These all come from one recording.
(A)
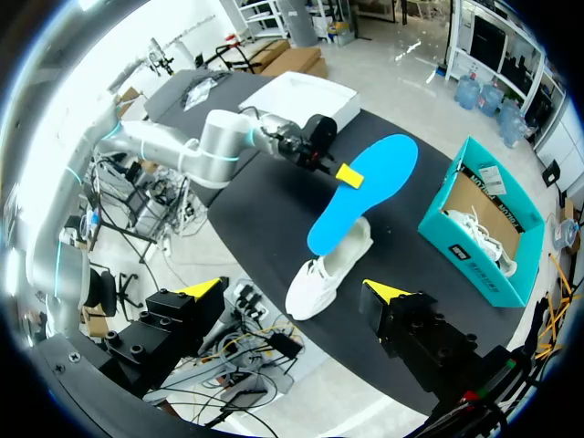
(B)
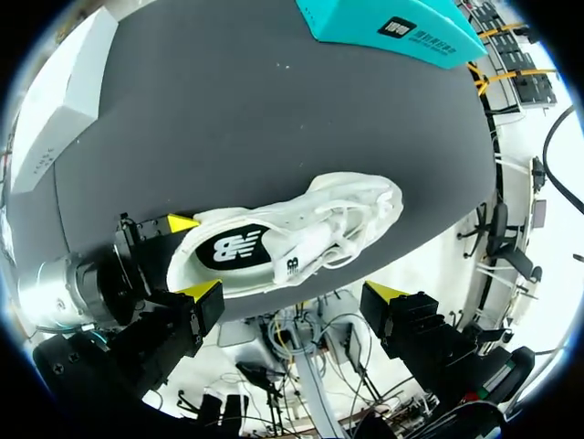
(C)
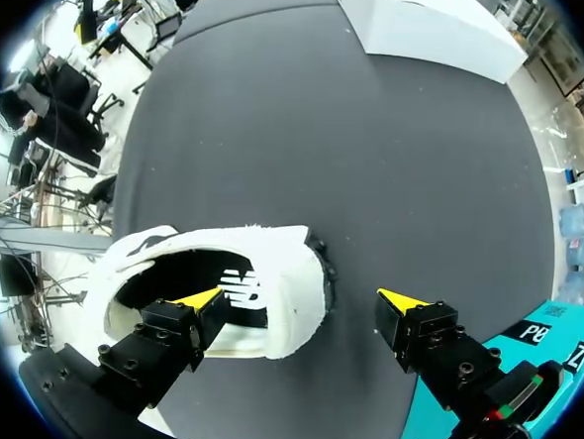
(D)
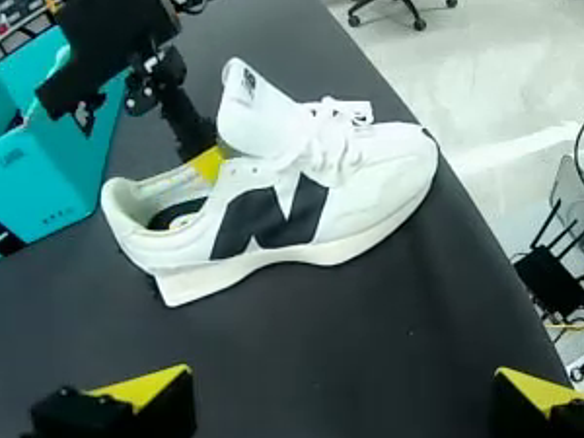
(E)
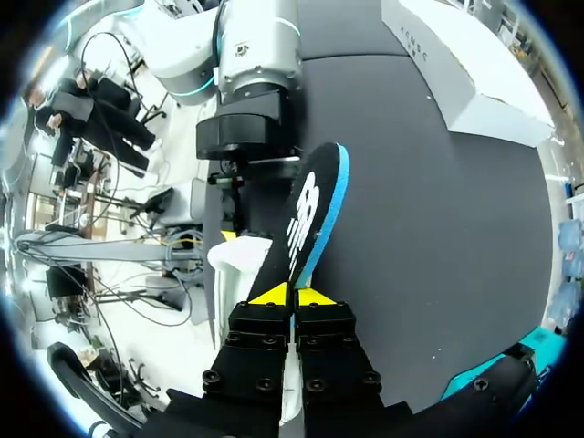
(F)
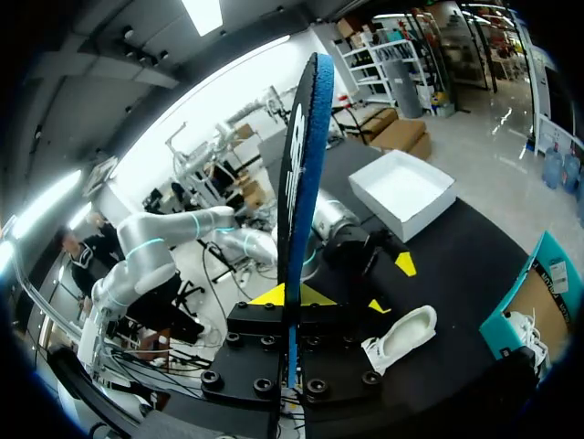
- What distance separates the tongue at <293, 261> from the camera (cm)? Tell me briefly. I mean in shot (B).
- 14.8 cm, roughly.
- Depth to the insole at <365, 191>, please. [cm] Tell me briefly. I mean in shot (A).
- The depth is 29.2 cm.
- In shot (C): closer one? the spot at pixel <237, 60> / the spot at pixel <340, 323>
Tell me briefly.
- Pretty sure it's the spot at pixel <340, 323>.
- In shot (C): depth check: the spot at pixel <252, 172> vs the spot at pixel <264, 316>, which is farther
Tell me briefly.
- The farther one is the spot at pixel <252, 172>.
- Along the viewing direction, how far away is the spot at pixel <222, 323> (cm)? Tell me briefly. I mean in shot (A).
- Roughly 93.7 cm.
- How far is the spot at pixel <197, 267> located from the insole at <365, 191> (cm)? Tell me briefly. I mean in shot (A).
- It comes to 158.9 cm.
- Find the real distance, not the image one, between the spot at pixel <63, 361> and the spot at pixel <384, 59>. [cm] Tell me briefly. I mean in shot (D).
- Around 191.8 cm, point to point.
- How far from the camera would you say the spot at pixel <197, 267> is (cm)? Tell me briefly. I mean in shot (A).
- The spot at pixel <197, 267> sits about 147.6 cm away.
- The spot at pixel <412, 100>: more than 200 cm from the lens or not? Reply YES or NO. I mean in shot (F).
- YES
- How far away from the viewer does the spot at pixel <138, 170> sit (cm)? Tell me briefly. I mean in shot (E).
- It's roughly 133.7 cm from the lens.
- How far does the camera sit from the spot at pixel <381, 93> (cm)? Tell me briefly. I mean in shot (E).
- Its depth is about 23.6 cm.
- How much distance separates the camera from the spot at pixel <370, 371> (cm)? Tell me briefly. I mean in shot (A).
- Close to 35.6 cm.
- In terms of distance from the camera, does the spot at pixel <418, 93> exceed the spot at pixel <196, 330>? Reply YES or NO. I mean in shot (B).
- YES
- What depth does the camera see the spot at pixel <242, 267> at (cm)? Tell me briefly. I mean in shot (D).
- Roughly 35.4 cm from the viewpoint.
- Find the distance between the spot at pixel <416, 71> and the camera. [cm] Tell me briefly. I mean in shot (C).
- 19.1 cm from the camera.
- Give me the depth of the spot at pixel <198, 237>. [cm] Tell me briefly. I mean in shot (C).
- Somewhere near 11.7 cm.
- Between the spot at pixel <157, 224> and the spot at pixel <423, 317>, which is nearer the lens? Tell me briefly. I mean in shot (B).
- The closer one is the spot at pixel <423, 317>.
